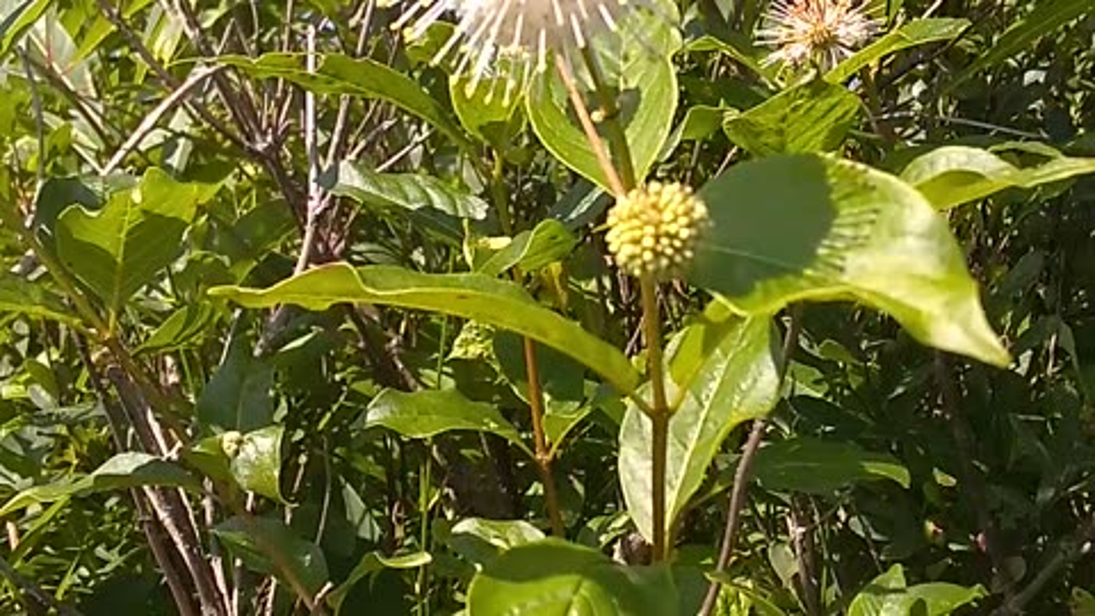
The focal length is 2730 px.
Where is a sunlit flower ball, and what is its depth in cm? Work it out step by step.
Pixel: (655, 229)
Opposite edges: (614, 258), (699, 199)
Apparent span = √((699 - 614)² + (258 - 199)²) = 103 px
Actual span ≈ 1.9 cm
Depth = focal length · actual span / apparent span = 2730 · 1.9 / 103 = 50.4 cm
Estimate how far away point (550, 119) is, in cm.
57.9
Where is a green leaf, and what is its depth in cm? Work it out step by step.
Pixel: (443, 300)
Opposite edges: (211, 290), (630, 363)
Apparent span = √((630 - 211)² + (363 - 290)²) = 425 px
Actual span ≈ 8.1 cm
Depth = focal length · actual span / apparent span = 2730 · 8.1 / 425 = 52.0 cm
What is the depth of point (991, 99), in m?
0.82
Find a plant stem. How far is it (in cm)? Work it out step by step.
Pixel: (528, 370)
Opposite edges: (496, 151), (560, 535)
Apparent span = √((560 - 496)² + (535 - 151)²) = 389 px
Actual span ≈ 9.2 cm
Depth = focal length · actual span / apparent span = 2730 · 9.2 / 389 = 64.6 cm
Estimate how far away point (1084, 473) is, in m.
0.75
